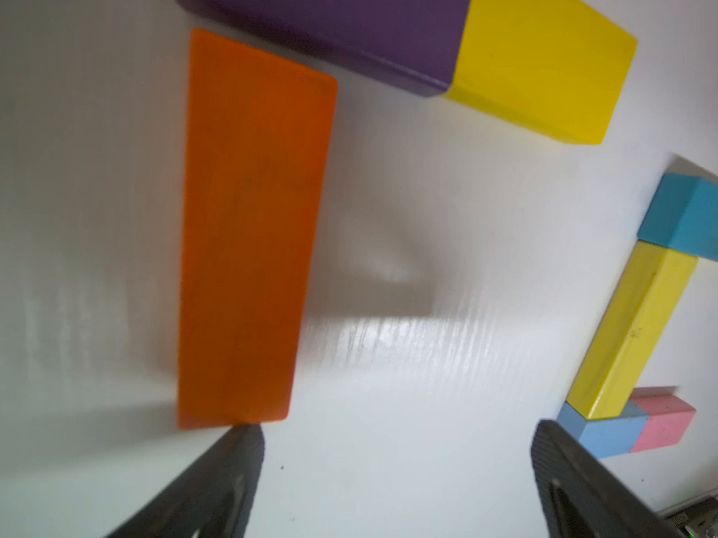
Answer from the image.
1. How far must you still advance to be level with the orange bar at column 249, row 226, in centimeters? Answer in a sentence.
Looking down the gripper's axis, the fingertips are behind the orange bar at column 249, row 226 by 0.6 centimeters.
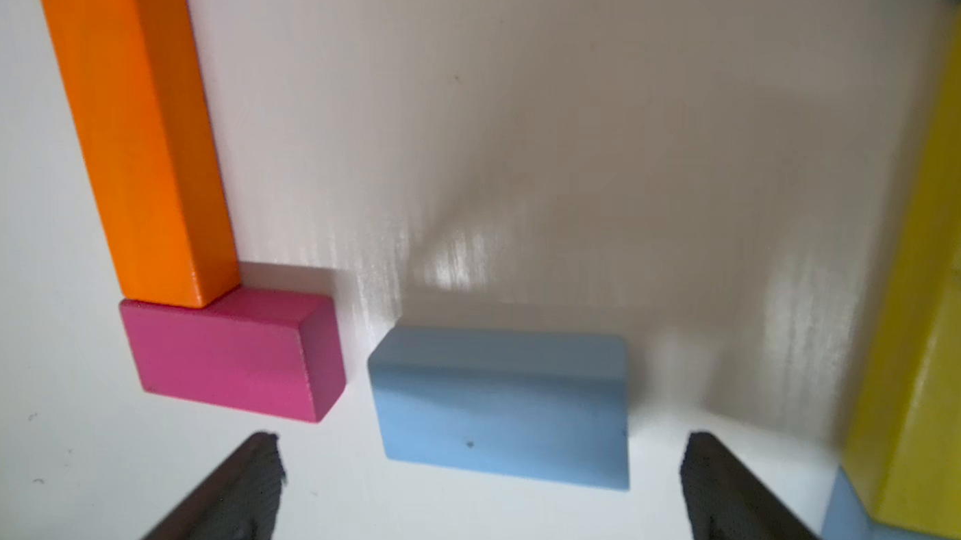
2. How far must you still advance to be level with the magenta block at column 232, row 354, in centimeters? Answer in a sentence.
Looking down the gripper's axis, the fingertips are behind the magenta block at column 232, row 354 by 3.2 centimeters.
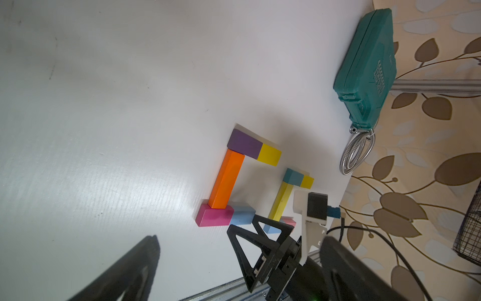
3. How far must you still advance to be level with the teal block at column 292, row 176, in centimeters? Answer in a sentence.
Looking down the gripper's axis, the fingertips are behind the teal block at column 292, row 176 by 24.9 centimeters.
